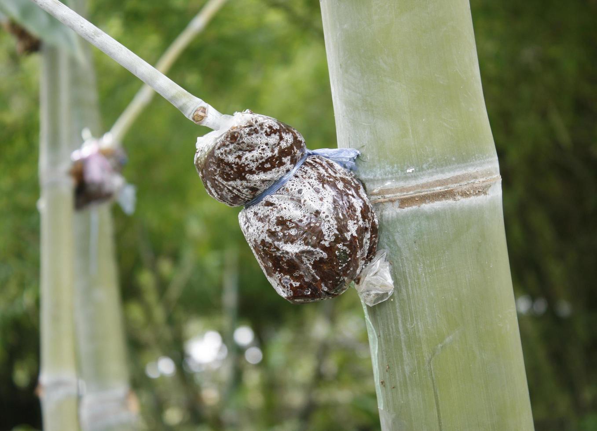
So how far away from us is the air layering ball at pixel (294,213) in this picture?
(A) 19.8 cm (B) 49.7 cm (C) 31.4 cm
B
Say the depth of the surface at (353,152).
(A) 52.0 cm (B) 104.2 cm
A
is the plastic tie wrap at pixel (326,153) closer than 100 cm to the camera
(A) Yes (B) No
A
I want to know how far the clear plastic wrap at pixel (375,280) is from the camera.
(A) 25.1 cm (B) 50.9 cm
B
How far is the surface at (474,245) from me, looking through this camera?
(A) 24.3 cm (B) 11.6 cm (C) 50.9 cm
C
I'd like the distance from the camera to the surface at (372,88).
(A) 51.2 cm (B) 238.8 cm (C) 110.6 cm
A
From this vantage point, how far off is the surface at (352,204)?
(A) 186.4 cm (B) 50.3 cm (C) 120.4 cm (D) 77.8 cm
B
